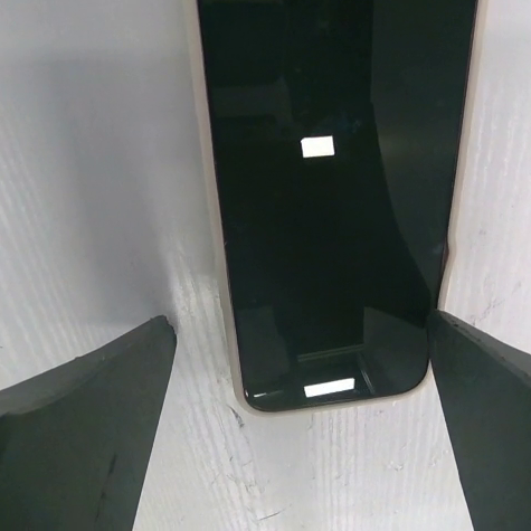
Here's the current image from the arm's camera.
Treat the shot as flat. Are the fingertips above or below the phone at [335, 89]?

below

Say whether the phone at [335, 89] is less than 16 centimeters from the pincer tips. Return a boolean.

true

